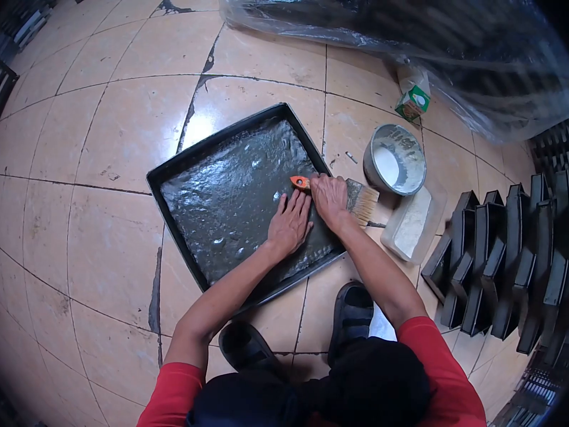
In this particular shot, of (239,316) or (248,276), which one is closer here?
(248,276)

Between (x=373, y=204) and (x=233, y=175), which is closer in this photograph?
(x=373, y=204)

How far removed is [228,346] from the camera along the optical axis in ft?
1.60

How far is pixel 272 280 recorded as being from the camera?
1.773 feet

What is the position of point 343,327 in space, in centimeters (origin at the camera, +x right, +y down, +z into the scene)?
(16.1, 30.3, 51.2)

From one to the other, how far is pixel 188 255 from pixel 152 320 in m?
0.27

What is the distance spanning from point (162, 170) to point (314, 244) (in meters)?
0.44

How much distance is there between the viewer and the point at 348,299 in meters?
0.54

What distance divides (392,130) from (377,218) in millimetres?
264

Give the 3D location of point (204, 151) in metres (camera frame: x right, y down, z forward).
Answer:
(-0.208, -0.162, 0.530)

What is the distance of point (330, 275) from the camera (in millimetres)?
580

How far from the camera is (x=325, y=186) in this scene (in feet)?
1.55

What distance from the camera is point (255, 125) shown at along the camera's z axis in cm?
55.7

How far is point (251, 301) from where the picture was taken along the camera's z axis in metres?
0.51

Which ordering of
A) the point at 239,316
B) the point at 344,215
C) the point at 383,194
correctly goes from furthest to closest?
the point at 383,194 → the point at 239,316 → the point at 344,215

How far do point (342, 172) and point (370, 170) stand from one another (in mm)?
83

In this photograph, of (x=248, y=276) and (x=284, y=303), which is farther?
(x=284, y=303)

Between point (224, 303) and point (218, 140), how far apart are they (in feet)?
1.32

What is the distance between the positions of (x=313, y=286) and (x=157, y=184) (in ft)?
1.63

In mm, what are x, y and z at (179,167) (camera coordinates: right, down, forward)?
(-273, -122, 518)

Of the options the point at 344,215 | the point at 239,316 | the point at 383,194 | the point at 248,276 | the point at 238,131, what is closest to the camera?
the point at 248,276

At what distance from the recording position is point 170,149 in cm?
53.2

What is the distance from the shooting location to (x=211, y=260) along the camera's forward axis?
0.53m
